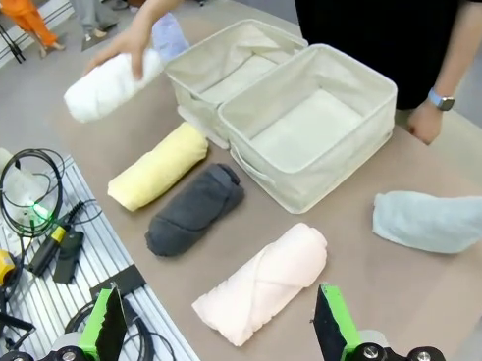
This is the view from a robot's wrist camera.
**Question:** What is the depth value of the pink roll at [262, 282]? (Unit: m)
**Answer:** 0.514

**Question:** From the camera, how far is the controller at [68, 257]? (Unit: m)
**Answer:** 0.893

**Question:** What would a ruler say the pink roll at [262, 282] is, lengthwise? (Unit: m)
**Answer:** 0.221

